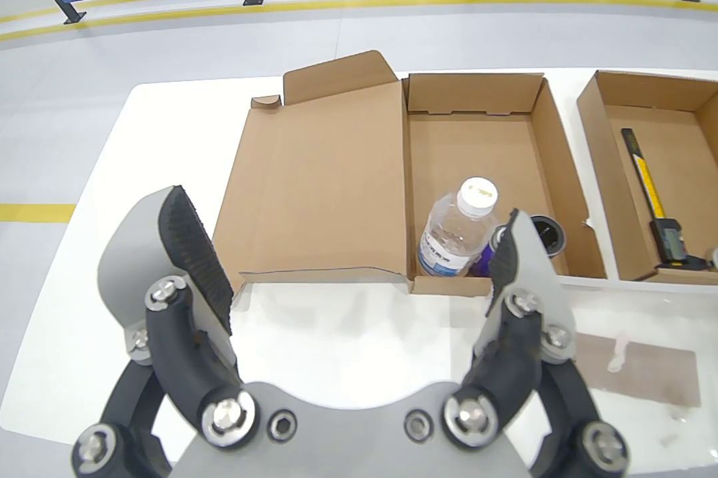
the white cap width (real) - 1.2in.
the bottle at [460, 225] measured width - 2.3in.
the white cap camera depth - 10.3in.
